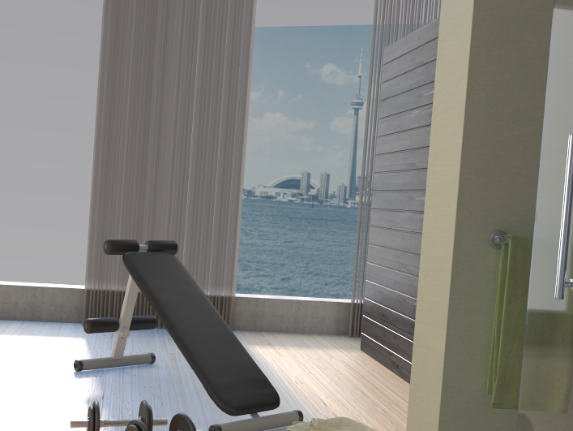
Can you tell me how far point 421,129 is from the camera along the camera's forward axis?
4366 mm

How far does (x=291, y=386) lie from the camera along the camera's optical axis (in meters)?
3.96

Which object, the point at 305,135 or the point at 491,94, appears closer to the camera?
the point at 491,94

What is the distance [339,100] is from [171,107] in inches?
1201

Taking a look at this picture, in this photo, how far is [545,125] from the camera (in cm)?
150

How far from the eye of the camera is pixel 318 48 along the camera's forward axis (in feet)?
117

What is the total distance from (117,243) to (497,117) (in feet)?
7.90

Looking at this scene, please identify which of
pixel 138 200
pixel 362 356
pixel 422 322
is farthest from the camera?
pixel 138 200

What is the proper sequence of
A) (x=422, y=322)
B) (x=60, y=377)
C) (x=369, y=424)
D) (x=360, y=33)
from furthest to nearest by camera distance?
(x=360, y=33) → (x=60, y=377) → (x=369, y=424) → (x=422, y=322)

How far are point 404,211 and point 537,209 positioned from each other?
3.04 meters

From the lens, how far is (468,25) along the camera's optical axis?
1.82 meters

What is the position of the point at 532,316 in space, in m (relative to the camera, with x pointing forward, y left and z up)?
(1.50, -0.50, -0.21)

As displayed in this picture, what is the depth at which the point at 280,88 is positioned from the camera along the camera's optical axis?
1424 inches

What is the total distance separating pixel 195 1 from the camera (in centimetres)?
530

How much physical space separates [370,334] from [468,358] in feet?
10.4

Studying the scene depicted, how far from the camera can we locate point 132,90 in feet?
17.1

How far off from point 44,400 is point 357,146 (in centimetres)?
3226

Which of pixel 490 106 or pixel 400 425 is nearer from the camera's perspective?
pixel 490 106

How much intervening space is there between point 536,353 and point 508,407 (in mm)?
385

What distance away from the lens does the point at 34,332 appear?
15.8 ft

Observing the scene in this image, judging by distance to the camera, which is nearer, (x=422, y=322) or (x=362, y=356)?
(x=422, y=322)

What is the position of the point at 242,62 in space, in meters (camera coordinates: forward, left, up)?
(5.41, 0.33, 1.14)

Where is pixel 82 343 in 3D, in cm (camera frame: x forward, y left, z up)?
(458, 133, -83)
